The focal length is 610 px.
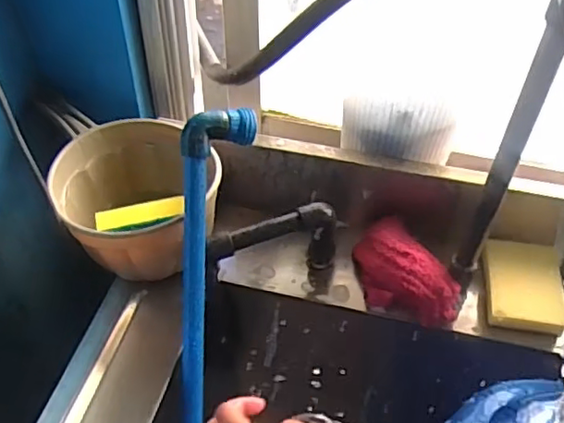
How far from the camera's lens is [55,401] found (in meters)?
0.570

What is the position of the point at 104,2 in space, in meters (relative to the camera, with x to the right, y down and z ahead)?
(-0.182, -0.216, 0.623)

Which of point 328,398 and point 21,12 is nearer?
point 21,12

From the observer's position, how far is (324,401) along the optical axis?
0.743 metres

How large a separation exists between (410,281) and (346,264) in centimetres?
8.4

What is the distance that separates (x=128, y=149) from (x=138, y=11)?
15.2 cm

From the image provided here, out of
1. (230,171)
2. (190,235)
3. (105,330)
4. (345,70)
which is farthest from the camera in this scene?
(345,70)

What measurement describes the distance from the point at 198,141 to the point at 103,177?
192mm

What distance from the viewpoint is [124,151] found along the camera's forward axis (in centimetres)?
69.7

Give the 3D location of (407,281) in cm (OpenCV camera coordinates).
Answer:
(12.8, 7.2, 62.0)

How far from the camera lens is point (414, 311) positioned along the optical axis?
0.622m

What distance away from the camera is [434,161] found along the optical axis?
0.667m

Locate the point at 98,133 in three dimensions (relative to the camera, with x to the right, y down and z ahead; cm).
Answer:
(-20.4, -8.7, 67.2)

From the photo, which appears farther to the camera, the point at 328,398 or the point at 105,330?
the point at 328,398

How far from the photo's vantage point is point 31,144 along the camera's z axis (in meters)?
0.744

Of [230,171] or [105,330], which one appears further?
[230,171]

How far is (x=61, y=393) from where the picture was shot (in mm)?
576

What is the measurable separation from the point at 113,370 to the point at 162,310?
83 mm

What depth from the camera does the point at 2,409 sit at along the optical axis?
2.603ft

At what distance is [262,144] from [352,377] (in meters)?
0.329

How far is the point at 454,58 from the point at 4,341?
68.9 centimetres

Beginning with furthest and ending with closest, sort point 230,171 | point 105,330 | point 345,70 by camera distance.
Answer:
point 345,70
point 230,171
point 105,330

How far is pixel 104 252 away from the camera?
613 mm
